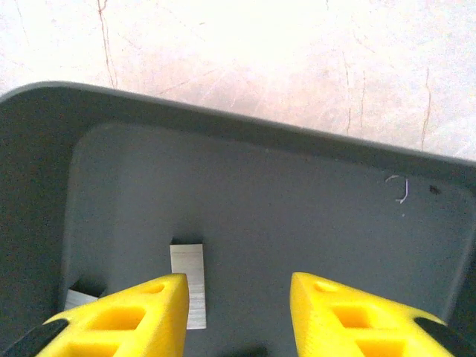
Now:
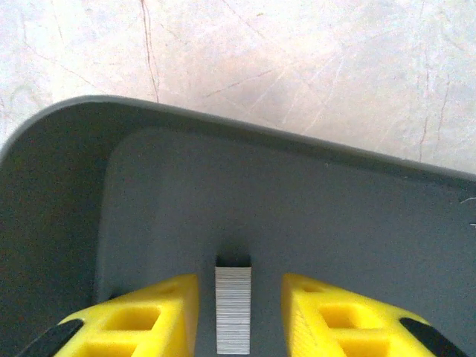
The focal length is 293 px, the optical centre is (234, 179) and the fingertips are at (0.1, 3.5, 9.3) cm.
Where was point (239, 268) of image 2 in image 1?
[191, 245]
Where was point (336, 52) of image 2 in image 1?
[269, 53]
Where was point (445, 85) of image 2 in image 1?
[363, 80]
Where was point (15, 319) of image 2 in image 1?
out of view
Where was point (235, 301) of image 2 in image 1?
[189, 277]
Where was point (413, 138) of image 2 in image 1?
[341, 126]
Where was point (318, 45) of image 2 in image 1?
[253, 48]
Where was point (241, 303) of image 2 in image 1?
[195, 279]
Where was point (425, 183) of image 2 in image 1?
[353, 164]
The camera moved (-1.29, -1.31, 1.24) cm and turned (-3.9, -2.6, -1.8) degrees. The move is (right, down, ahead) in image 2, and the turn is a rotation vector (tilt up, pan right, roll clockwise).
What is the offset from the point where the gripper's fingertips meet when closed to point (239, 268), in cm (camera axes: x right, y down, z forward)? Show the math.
In image 1: (191, 245)
Lens distortion: small
With the camera's turn undone = (191, 245) rotated by (3.9, 2.6, 1.8) degrees = (203, 223)
Disparity in y = 223 − 268 = -45 px
Pixels from centre = 223 − 179 = 44 px
Depth = (focal length × move down − pixels from centre × move ahead) / disparity = (293 × (-1.31) − 44 × 1.24) / (-45) = (-383.83 − 54.56) / (-45) = -438.39 / (-45) = 9.7 cm
Right of the camera = (x − centre x) × depth / focal length = (239 − 234) × 9.7 / 293 = 0.2 cm
Down from the camera = (y − centre y) × depth / focal length = (268 − 179) × 9.7 / 293 = 2.9 cm
Offset = (right, down, depth) − fingertips = (0.2, 2.9, 9.7) − (0.1, 3.5, 9.3) = (0.1, -0.6, 0.4) cm
Between the fingers? maybe
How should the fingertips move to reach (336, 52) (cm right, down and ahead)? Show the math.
In image 1: (269, 53)
Lens distortion: small
With the camera's turn undone = (269, 53) rotated by (3.9, 2.6, 1.8) degrees = (288, 29)
Disparity in x = 288 − 336 = -48 px
Pixels from centre = 288 − 234 = 54 px
Depth = (focal length × move right − pixels from centre × move ahead) / disparity = (293 × (-1.29) − 54 × 1.24) / (-48) = (-377.97 − 66.96) / (-48) = -444.93 / (-48) = 9.3 cm
Right of the camera = (x − centre x) × depth / focal length = (336 − 234) × 9.3 / 293 = 3.2 cm
Down from the camera = (y − centre y) × depth / focal length = (52 − 179) × 9.3 / 293 = -4.0 cm
Offset = (right, down, depth) − fingertips = (3.2, -4.0, 9.3) − (0.1, 3.5, 9.3) = (3.1, -7.5, 0.0) cm
Between the fingers? no
